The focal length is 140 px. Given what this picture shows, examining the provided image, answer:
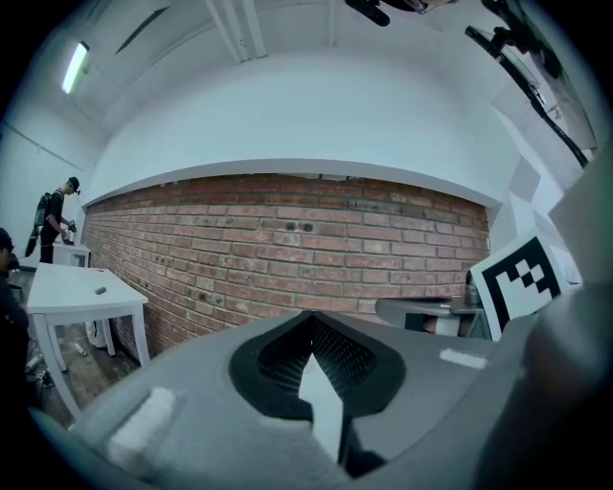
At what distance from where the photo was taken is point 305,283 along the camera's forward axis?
527 mm

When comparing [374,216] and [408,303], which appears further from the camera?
[374,216]

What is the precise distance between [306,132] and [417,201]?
0.554 m

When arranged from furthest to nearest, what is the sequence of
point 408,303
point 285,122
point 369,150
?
point 285,122 > point 369,150 > point 408,303

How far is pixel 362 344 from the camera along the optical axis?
6.0 centimetres

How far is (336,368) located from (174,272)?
0.850 metres

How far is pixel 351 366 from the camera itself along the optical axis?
0.063 metres

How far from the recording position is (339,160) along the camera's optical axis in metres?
0.446

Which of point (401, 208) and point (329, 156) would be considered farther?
point (401, 208)

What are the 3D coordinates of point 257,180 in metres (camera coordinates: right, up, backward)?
(-0.229, 0.288, -0.607)

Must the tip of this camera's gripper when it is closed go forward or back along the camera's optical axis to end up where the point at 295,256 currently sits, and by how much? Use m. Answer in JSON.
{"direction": "forward", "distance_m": 0.435}

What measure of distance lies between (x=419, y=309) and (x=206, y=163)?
0.763 meters

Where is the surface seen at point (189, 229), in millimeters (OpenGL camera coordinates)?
(-588, 71, -599)

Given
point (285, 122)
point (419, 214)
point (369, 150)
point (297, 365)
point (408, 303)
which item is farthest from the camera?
point (419, 214)

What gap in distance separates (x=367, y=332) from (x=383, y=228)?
1.807 ft

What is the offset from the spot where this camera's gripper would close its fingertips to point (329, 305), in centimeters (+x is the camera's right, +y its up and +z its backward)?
(7.4, -17.8, -39.8)

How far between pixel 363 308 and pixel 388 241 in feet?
0.913

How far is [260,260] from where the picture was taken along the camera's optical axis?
55.1cm

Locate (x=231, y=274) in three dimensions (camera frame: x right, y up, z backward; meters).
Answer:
(-0.315, -0.127, -0.550)

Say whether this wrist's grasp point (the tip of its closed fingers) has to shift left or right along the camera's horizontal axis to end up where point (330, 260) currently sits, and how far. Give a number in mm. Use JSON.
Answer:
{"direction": "right", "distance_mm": 79}

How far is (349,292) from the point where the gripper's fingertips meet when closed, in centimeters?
44.7

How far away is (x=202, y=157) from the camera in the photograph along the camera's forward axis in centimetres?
49.4

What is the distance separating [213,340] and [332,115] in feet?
2.401

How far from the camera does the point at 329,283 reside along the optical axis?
0.522m

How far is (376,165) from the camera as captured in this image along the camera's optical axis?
0.437 meters

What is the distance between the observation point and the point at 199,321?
20.70 inches

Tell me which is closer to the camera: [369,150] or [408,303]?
[408,303]
